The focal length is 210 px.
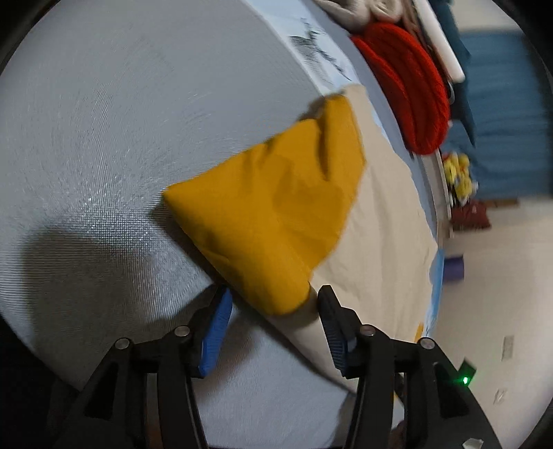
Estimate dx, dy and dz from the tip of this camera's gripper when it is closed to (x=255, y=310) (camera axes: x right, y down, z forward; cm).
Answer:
(-1.4, 2.0, 1.5)

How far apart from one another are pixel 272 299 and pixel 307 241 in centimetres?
4.8

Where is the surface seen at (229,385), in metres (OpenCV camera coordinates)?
(-0.033, 0.108, 0.121)

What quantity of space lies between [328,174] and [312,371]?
0.187 m

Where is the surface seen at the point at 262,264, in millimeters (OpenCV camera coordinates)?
(-7, 15, 110)

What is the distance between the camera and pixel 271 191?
0.433ft

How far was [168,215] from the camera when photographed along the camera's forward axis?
0.362ft

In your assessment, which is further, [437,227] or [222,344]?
[437,227]

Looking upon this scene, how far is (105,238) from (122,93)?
3.61 inches

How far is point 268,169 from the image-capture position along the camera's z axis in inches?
5.26

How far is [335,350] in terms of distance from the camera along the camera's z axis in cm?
8.1

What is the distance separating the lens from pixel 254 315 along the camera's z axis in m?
0.145

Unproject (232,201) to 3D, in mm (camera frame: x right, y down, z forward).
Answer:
(-22, -17, 108)

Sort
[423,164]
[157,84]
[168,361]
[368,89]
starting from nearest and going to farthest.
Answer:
[168,361], [157,84], [368,89], [423,164]

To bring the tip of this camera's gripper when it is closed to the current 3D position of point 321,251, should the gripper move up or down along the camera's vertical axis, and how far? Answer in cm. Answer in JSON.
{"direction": "up", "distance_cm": 2.3}

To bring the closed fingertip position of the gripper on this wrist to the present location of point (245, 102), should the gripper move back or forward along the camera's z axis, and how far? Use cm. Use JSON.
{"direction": "forward", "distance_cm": 2.5}

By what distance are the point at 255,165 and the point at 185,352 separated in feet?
0.365

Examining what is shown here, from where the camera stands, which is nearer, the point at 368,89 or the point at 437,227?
the point at 368,89

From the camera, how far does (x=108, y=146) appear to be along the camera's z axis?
84mm

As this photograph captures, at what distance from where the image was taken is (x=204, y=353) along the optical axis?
2.59 inches

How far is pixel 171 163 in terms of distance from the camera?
0.112 metres

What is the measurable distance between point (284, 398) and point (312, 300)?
0.367ft

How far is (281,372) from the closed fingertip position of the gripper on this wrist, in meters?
0.087

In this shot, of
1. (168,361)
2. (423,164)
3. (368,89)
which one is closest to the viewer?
(168,361)

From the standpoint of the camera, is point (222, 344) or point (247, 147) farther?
point (247, 147)

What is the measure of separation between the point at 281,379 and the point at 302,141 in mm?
201

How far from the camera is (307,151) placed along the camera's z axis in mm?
155
